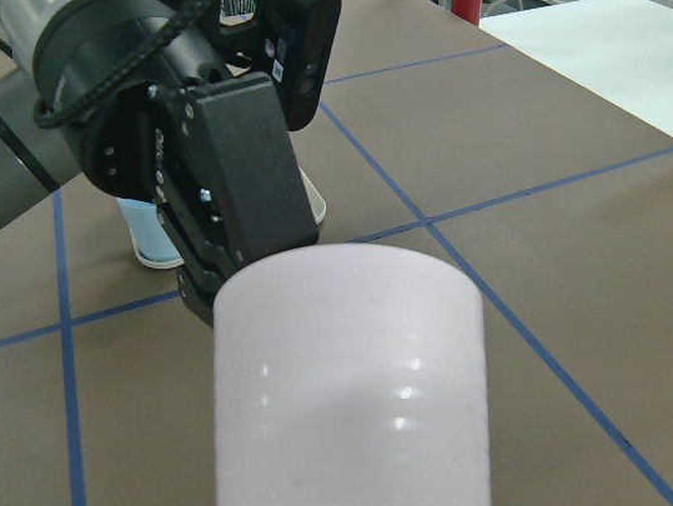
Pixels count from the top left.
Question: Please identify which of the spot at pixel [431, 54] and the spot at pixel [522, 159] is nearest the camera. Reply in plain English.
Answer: The spot at pixel [522, 159] is closer to the camera.

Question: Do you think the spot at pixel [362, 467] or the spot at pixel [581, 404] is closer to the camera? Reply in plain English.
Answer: The spot at pixel [362, 467], it seems.

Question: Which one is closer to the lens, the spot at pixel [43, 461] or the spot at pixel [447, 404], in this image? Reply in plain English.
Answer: The spot at pixel [447, 404], I think.

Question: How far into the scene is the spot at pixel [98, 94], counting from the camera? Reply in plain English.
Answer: Depth: 22.0 cm.

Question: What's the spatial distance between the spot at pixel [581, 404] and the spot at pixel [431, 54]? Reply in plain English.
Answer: Estimated: 74.4 cm.

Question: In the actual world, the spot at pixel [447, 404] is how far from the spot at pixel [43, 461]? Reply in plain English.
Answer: 41.8 cm

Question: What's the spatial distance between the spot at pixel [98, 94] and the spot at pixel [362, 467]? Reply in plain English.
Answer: Best guess: 17.0 cm.

